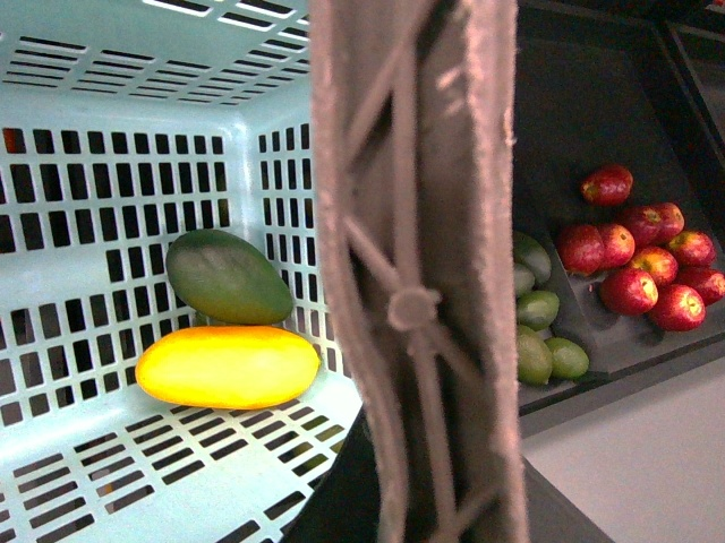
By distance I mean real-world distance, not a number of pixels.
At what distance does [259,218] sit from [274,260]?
3.3 centimetres

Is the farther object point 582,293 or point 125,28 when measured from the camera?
point 582,293

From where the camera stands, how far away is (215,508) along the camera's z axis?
23.1 cm

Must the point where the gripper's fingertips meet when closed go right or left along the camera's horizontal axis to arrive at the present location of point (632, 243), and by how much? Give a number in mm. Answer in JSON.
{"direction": "right", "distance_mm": 423}

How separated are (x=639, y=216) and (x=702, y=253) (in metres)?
0.145

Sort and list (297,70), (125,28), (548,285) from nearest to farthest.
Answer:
(125,28), (297,70), (548,285)

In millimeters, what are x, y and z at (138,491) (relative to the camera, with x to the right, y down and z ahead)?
(-122, 117, 245)

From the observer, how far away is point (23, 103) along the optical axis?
239mm

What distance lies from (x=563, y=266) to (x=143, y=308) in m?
0.562

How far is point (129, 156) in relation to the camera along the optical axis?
283 mm

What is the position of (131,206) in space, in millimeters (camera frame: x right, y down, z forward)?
(-149, -46, 290)

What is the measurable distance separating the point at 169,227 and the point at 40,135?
0.087 metres

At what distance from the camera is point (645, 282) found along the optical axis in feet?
2.280

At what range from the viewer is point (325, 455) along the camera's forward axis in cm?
26.3

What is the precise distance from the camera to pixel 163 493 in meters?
0.239

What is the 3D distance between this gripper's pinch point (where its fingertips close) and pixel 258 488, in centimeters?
18.5

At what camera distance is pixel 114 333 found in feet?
0.961

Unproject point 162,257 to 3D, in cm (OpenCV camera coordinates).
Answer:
(-13.5, -1.4, 30.4)

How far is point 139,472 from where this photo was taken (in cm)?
25.4

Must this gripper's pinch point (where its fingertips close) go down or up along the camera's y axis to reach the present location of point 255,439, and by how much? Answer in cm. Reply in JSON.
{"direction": "down", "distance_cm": 8.0}

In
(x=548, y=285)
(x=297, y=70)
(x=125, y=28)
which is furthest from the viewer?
(x=548, y=285)

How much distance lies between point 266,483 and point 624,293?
650 mm

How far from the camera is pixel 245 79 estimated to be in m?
0.254

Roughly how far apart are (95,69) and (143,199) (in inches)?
3.68

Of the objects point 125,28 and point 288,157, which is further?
point 288,157

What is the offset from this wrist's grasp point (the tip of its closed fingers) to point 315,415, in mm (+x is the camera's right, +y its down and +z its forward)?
(-41, 71, 192)

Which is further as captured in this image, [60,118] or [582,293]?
[582,293]
